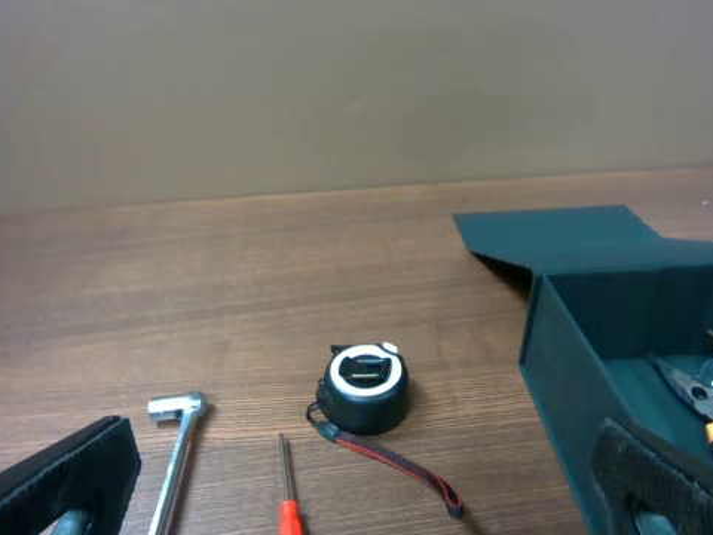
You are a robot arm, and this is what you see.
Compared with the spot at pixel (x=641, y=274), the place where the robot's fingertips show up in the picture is lower.
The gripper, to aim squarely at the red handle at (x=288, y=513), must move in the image down.
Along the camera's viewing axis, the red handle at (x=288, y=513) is 244 mm out.
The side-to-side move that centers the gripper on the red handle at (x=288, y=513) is 40 mm to the left.
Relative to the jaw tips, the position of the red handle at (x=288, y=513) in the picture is lower.
